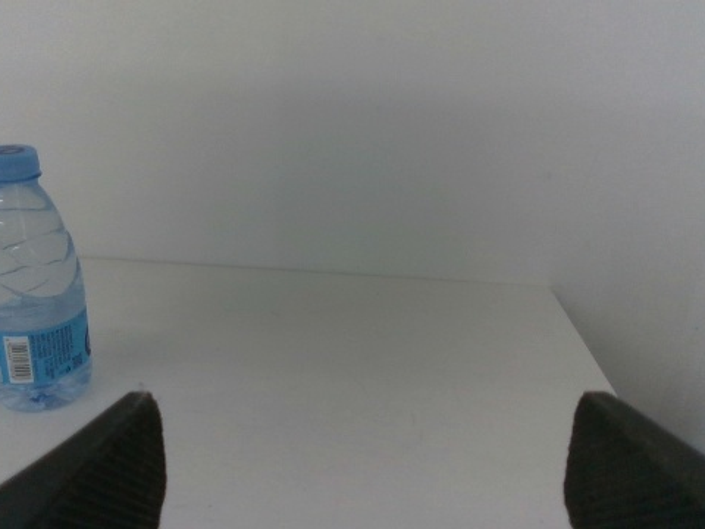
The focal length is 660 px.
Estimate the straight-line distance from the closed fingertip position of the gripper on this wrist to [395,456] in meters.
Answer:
0.304

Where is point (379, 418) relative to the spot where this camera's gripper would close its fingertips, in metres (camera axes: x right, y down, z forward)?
(0.016, 0.070, 0.327)

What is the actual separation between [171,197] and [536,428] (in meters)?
0.383

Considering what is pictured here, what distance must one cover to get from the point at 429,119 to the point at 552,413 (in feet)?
0.901

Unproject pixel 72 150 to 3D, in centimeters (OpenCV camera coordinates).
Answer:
(-25.8, -10.5, 60.3)

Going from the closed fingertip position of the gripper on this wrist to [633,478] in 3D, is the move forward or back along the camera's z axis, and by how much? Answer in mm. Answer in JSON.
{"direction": "back", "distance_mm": 21}

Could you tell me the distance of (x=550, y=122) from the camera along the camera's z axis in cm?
60.1

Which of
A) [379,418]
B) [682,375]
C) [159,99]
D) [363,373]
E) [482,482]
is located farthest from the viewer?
[682,375]

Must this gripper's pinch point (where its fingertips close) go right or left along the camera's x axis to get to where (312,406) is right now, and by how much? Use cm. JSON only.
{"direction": "left", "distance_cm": 3.0}

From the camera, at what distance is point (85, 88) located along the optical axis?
1.903 feet

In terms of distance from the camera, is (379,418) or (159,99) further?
(159,99)

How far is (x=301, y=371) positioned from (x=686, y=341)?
1.374 feet

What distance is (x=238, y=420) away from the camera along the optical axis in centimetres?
42.9

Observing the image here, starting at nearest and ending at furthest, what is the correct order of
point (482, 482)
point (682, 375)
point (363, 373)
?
point (482, 482), point (363, 373), point (682, 375)

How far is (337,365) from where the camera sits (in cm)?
50.3

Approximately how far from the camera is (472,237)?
646 mm

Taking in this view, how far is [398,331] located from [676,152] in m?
0.301

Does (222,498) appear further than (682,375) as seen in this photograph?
No

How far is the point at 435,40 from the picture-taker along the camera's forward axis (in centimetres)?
56.9

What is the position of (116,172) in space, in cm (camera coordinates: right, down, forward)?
(-22.0, -8.6, 61.3)

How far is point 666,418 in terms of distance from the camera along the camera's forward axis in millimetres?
714

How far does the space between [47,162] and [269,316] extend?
0.845 ft

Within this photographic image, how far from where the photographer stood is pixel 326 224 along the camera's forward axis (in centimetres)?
63.8

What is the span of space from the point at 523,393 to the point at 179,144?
365 mm

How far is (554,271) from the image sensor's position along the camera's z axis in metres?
0.661

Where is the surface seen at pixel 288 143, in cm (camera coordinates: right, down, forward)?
(-5.8, -11.1, 60.3)
